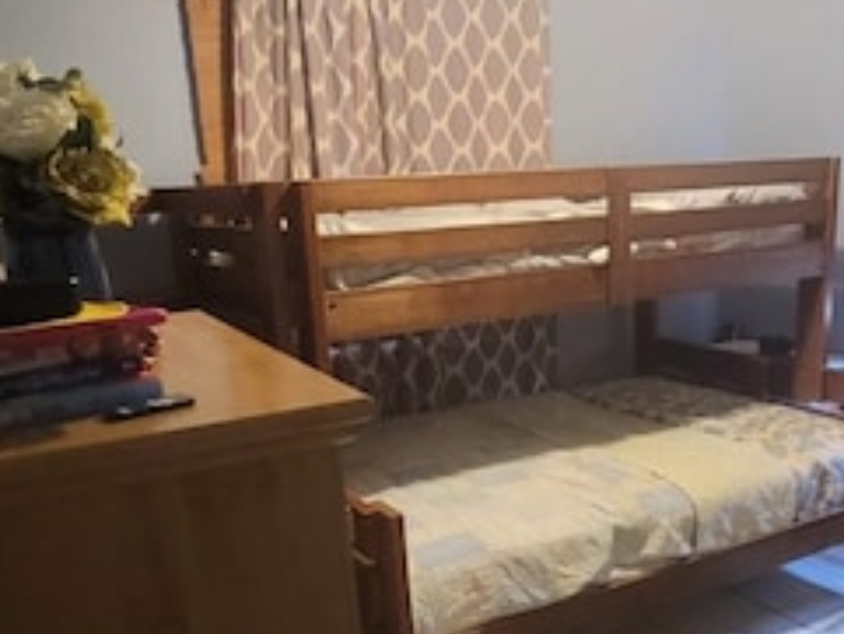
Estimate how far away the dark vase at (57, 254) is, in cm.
111.2
